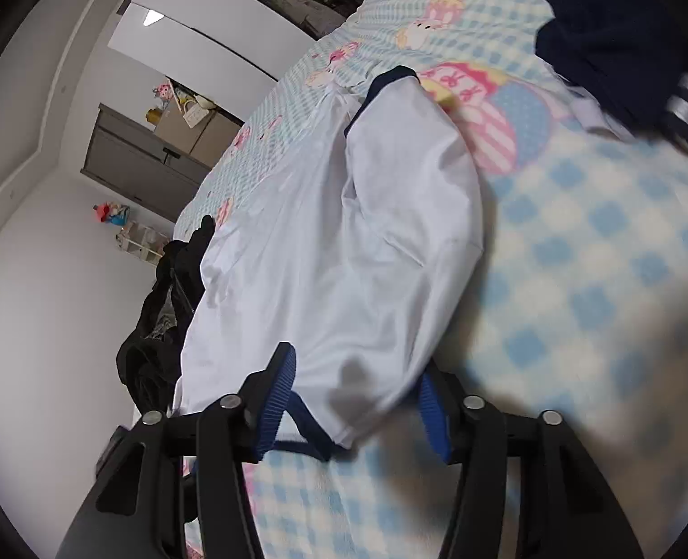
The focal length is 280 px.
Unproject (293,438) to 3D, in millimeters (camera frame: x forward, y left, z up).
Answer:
(125, 26, -82)

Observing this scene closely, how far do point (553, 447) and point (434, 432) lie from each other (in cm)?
3.8

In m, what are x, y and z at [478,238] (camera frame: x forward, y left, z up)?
(0.098, -0.052, 0.016)

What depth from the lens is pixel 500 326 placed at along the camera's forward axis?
0.09 m

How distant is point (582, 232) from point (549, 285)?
0.092 ft

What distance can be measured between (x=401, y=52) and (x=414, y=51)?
25 mm

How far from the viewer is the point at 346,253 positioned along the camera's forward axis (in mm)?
146

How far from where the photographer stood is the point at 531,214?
98 mm

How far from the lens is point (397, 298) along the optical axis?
11.2 centimetres

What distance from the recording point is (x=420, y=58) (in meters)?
0.20

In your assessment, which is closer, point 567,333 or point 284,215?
point 567,333

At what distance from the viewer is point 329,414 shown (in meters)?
0.11

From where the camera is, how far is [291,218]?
7.60 inches

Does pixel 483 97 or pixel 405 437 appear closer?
pixel 405 437

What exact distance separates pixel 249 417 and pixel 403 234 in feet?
0.32

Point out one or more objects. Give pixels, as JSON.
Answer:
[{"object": "black garment", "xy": [166, 318]}, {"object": "blanket", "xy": [599, 264]}, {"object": "navy-cuffed sleeve", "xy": [389, 78]}, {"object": "grey cabinet", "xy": [139, 174]}, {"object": "dark navy garment", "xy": [621, 48]}]

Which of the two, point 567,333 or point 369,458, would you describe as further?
point 369,458

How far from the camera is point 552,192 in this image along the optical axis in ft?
0.31
